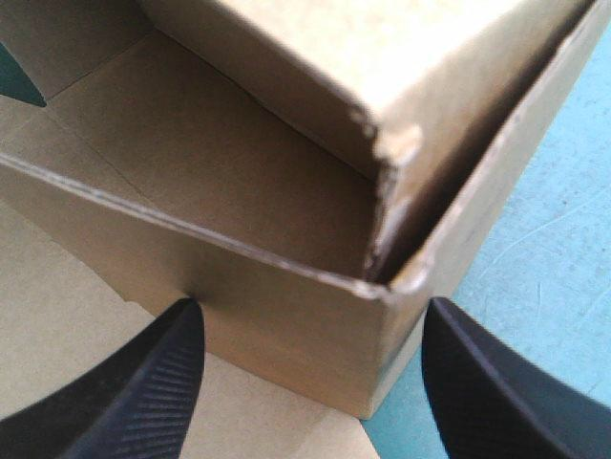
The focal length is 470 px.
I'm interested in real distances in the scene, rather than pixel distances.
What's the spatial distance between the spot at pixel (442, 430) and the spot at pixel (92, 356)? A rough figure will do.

20 cm.

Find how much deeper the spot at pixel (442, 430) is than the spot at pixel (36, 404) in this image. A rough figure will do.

3 cm.

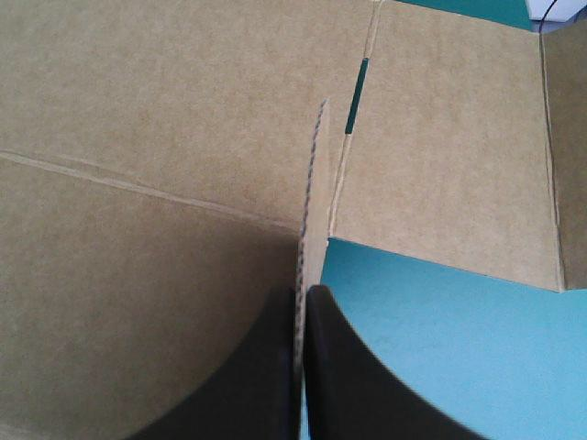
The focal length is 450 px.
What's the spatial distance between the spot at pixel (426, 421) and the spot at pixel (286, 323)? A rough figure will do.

4 cm.

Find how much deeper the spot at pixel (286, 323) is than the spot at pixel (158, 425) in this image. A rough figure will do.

3 cm.

